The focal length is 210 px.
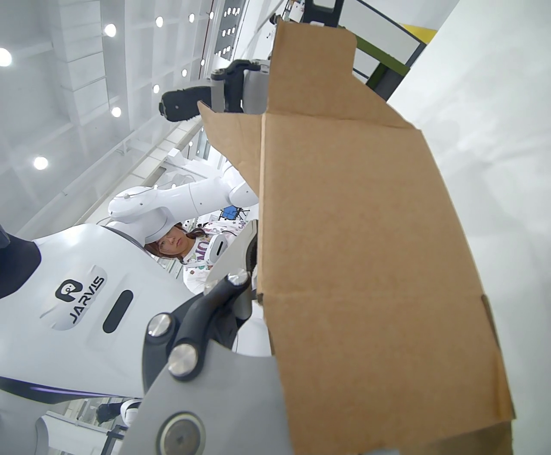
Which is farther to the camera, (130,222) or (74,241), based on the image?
(130,222)

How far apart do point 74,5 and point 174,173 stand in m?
3.60

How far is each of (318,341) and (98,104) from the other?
573.9 cm

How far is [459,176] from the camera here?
0.26 m

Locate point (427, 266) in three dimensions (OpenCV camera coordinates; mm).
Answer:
(53, 18, 65)

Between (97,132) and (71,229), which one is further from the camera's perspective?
(97,132)

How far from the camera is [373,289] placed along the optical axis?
61 mm

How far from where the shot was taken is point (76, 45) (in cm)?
319.7

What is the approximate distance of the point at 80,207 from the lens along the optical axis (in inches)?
164.39

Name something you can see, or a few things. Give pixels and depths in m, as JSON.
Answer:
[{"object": "wall", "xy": [488, 144], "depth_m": 0.236}]

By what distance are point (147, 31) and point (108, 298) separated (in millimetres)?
6085

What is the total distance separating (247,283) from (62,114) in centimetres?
543.1

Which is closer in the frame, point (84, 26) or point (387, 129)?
point (387, 129)

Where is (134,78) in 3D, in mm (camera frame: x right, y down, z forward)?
(-3007, -2998, 4364)

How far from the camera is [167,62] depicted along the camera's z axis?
501.2cm

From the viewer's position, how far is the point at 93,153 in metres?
4.20

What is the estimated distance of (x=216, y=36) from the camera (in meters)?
5.77

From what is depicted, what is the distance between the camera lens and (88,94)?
12.231 feet
